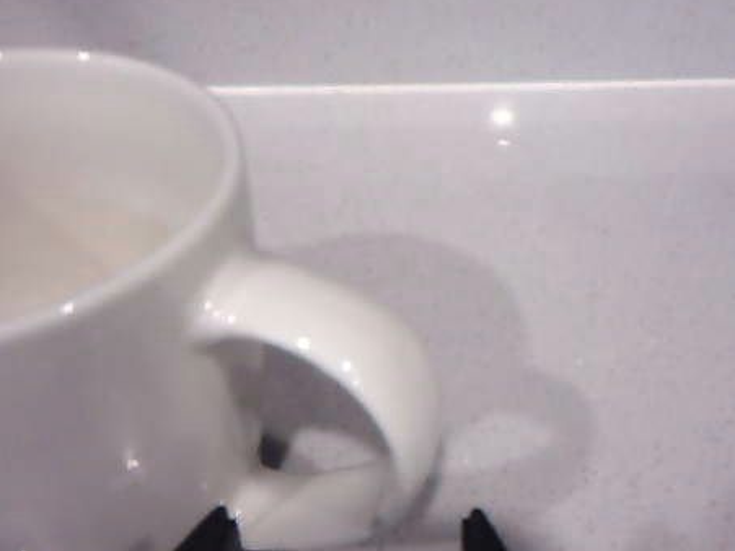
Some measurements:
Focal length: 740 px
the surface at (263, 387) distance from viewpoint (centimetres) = 20.8
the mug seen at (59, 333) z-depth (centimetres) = 10.3
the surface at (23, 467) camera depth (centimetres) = 11.3
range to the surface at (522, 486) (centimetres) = 18.4
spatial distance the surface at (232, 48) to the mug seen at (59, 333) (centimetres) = 24.7
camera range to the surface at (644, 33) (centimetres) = 32.9
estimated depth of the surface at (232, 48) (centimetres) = 32.5
